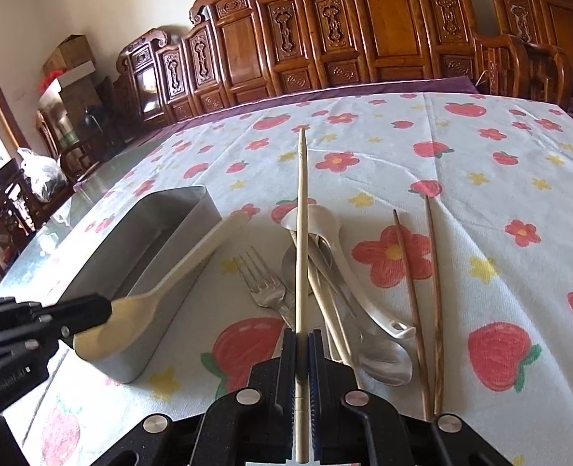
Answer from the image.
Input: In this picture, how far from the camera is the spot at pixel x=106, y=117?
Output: 63.3 in
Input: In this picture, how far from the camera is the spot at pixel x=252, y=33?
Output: 46.4 in
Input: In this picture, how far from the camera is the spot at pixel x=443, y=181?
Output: 11.3 in
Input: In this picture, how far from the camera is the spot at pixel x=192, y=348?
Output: 8.5 in
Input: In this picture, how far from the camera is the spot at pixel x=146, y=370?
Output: 8.3 in
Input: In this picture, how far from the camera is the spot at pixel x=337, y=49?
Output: 42.6 in
